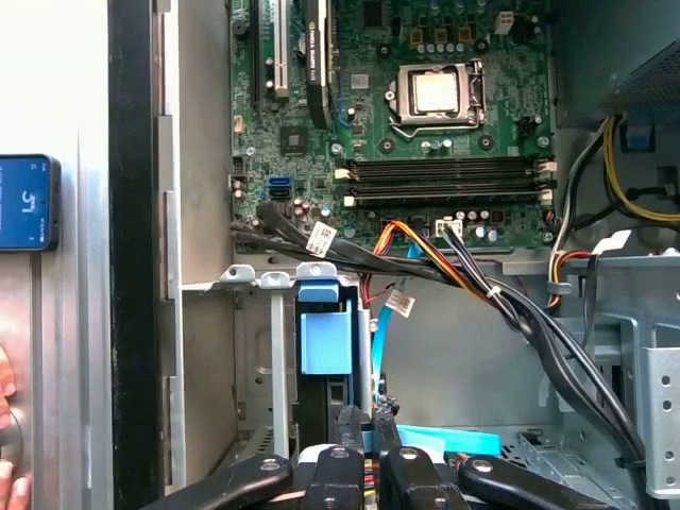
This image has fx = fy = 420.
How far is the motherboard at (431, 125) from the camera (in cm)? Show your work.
True size ≈ 24.2 cm
Opposite edges: (233, 125), (550, 125)
Size in pixels = 550 - 233 = 317 px
Distance = focal length * true size / size in pixels = 420 * 24.2 / 317 = 32.1 cm
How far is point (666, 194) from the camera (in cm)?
31.9
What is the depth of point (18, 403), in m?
0.345
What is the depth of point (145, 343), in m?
0.164
